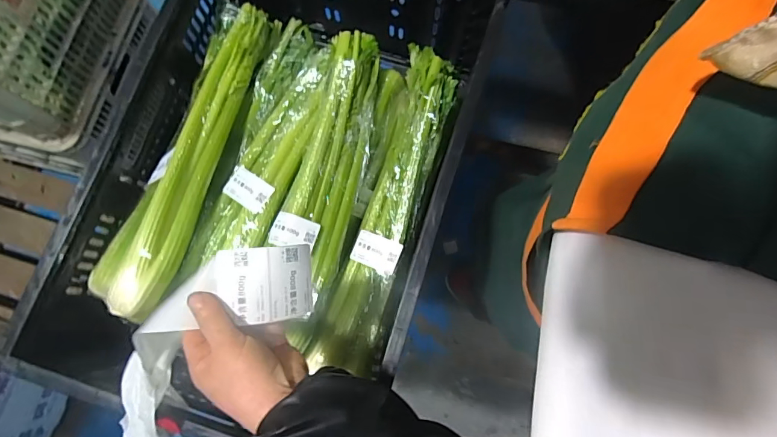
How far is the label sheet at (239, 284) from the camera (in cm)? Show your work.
Endpoints: (139, 326), (312, 310)
Physical size ~ 14.3 cm
Size in the image = sqrt((312 - 139)**2 + (326 - 310)**2) = 174 px
Focal length ~ 420 px
Distance from the camera = focal length * physical size / size in the image = 420 * 14.3 / 174 = 34.5 cm
